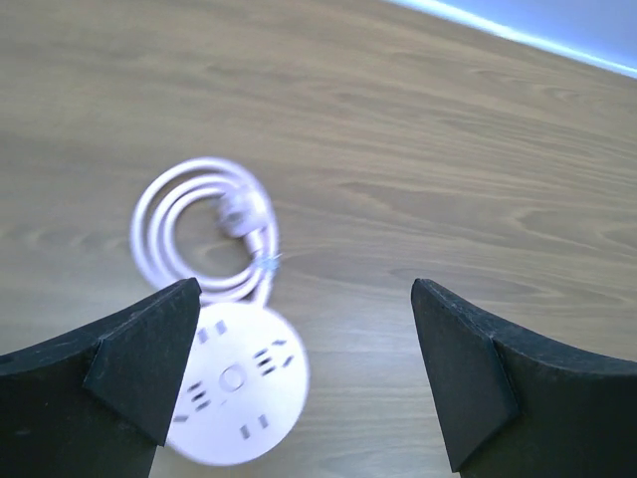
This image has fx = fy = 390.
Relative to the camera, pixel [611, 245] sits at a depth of 41.3 centimeters.
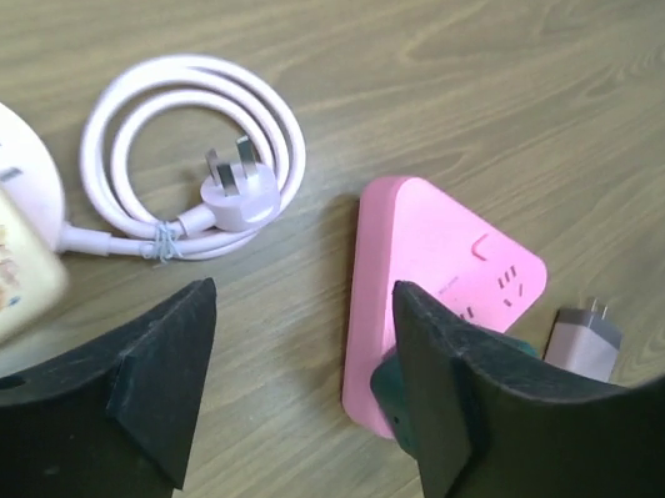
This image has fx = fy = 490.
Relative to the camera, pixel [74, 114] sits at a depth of 22.5 centimeters.
